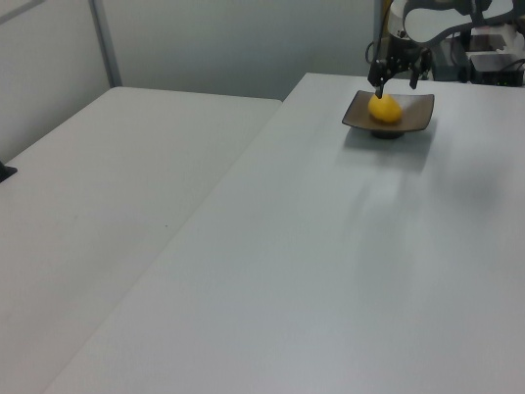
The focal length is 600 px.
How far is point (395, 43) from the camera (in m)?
1.32
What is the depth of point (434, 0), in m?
1.11
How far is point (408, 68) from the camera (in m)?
1.39
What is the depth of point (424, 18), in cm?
112.3
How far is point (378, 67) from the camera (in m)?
1.36
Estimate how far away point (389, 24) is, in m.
1.30
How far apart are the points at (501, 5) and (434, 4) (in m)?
0.12
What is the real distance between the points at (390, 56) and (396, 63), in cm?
2.6
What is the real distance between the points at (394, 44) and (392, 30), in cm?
3.4
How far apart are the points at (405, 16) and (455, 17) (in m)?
0.10
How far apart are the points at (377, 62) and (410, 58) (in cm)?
7.4
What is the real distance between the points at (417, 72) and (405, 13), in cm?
27.6
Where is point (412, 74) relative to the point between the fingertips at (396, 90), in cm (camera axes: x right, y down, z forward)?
3.8, -3.5, -1.2
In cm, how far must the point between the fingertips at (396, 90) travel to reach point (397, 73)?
6.6
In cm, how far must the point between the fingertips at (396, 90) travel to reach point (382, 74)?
6.7
